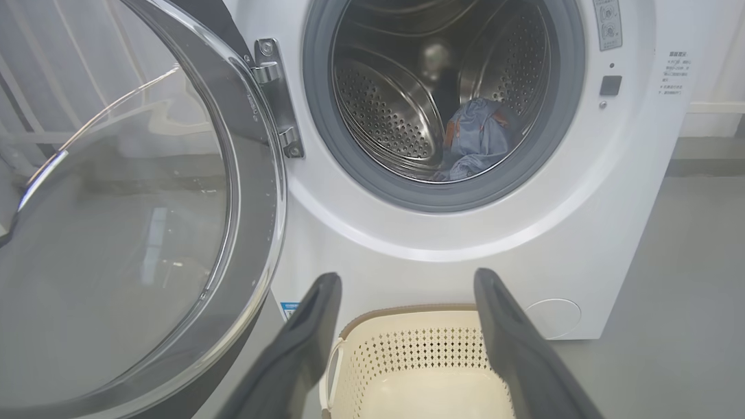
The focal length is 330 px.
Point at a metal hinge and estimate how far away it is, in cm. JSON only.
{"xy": [278, 97], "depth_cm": 37.9}
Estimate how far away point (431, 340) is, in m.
0.545
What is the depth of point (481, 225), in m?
0.481
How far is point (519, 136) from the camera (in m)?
0.472
